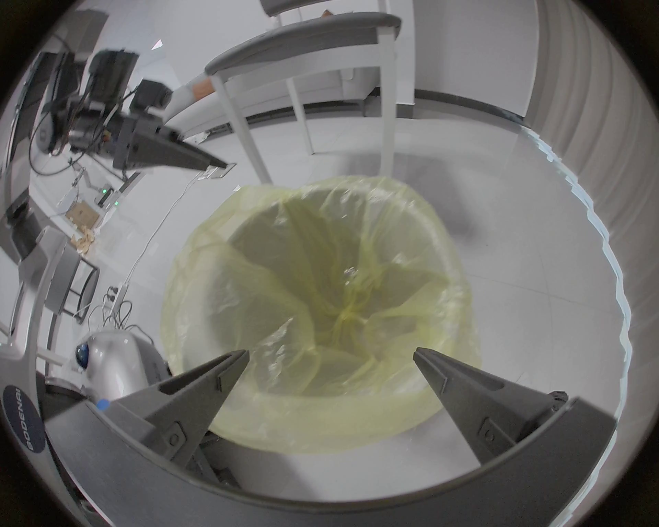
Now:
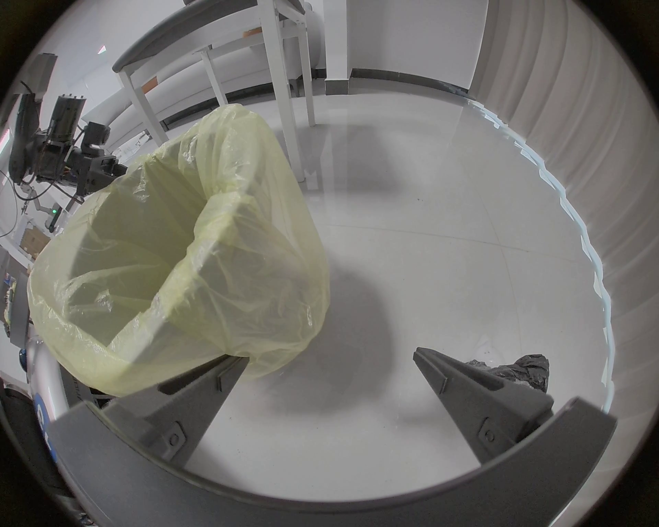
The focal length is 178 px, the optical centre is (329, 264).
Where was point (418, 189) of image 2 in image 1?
[485, 234]
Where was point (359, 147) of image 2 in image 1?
[432, 183]
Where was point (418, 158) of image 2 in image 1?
[485, 200]
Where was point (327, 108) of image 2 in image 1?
[394, 133]
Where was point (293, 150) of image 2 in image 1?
hidden
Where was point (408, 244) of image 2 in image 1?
[476, 288]
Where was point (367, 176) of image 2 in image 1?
[442, 216]
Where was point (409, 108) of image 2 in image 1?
[472, 139]
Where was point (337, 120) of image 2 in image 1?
[407, 149]
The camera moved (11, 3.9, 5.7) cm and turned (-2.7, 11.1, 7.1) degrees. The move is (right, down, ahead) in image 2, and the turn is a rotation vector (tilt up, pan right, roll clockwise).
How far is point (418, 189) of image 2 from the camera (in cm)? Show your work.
Same point in image 1: (485, 234)
Lens distortion: too large to triangulate
Estimated depth ≈ 40.2 cm
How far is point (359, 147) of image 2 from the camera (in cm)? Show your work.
Same point in image 1: (432, 183)
Lens distortion: too large to triangulate
Estimated depth ≈ 49.9 cm
